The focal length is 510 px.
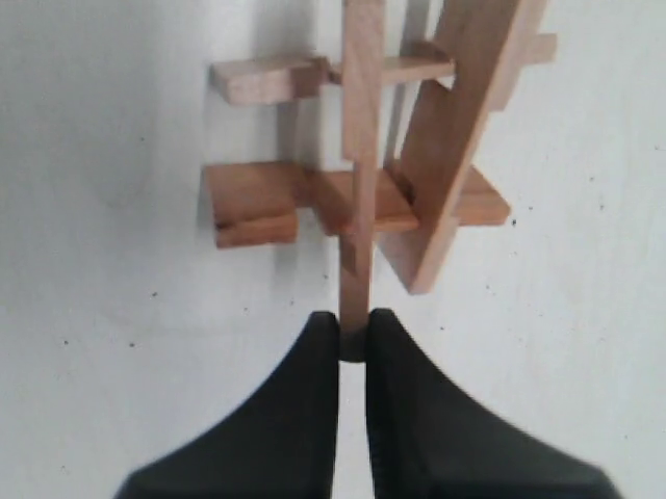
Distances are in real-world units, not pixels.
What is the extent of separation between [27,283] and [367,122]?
0.092 m

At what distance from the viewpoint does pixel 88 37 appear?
0.357 ft

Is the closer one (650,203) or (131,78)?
(131,78)

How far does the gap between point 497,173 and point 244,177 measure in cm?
7.9

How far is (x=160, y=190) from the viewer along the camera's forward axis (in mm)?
127

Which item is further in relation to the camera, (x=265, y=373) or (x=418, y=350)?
(x=265, y=373)

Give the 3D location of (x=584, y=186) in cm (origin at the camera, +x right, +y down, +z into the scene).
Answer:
(8.4, -1.4, 17.2)

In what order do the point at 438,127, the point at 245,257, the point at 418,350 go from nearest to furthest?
the point at 418,350
the point at 438,127
the point at 245,257

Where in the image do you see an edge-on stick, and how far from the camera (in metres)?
[361, 125], 0.096 metres

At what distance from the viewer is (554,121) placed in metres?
0.157

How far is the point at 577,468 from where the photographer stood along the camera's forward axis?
0.056 meters

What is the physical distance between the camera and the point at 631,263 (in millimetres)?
196

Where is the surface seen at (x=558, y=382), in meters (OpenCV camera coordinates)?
(0.092, 0.062, 0.210)

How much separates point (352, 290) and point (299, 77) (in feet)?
0.155

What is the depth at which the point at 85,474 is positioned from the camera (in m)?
0.153

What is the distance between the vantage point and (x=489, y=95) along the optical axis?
0.105 meters

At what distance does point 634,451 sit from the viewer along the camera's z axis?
0.254 m

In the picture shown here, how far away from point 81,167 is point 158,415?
7.8 cm
